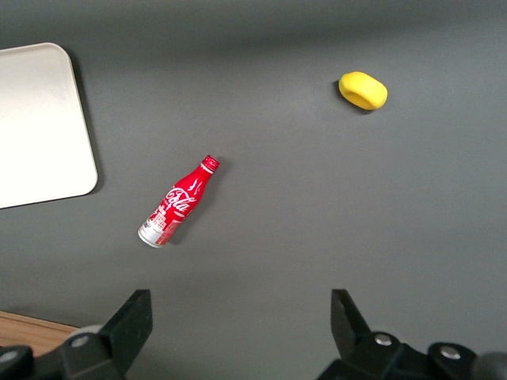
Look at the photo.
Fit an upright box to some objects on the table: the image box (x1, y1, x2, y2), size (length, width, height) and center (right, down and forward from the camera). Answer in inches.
- yellow foam object: [338, 71, 388, 110]; [3.2, 1.9, 1.7]; [7.3, -6.7, 20.8] in
- red coca-cola bottle: [138, 155, 219, 248]; [7.2, 1.9, 2.2]; [-4.9, 0.7, 21.2] in

